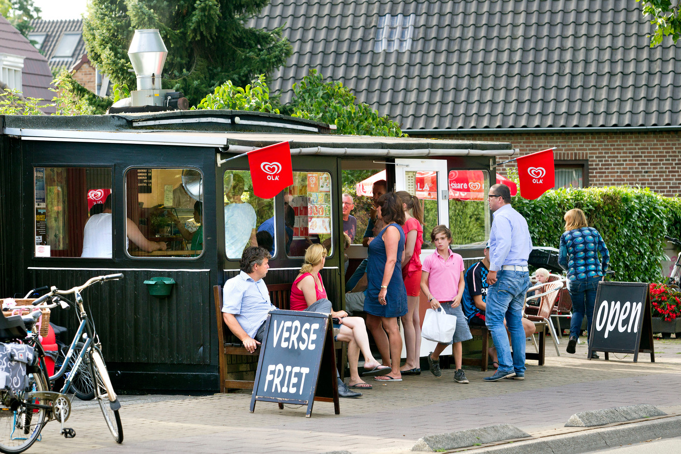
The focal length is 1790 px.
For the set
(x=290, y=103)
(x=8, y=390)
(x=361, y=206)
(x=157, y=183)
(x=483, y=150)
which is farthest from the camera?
(x=290, y=103)

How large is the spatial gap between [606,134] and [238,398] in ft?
68.2

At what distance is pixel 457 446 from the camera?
463 inches

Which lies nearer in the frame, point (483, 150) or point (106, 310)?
point (106, 310)

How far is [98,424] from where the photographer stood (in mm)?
13558

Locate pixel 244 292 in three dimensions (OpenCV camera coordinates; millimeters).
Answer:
(-843, 576, 15743)

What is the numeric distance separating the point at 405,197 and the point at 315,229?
1.02 metres

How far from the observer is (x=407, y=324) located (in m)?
18.0

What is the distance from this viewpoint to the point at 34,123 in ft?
56.8

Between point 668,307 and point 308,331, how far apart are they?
39.3 feet

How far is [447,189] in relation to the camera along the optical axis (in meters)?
20.0

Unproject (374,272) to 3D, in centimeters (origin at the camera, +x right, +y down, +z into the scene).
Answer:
(33, 45, 1745)

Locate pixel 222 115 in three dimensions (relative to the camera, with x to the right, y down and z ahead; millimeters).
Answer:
(-1267, -1191, 19123)

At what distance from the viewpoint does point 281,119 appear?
20.2 m

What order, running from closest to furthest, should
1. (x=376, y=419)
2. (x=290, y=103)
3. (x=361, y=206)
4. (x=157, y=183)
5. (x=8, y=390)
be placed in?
(x=8, y=390) → (x=376, y=419) → (x=157, y=183) → (x=361, y=206) → (x=290, y=103)

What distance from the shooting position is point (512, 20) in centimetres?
3904

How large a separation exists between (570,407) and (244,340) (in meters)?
2.88

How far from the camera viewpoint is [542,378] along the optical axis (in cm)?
1813

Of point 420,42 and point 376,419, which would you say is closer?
point 376,419

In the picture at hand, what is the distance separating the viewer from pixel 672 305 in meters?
25.2

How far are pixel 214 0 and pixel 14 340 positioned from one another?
56.4 ft

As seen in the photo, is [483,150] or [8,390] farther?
[483,150]

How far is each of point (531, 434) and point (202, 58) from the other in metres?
18.3
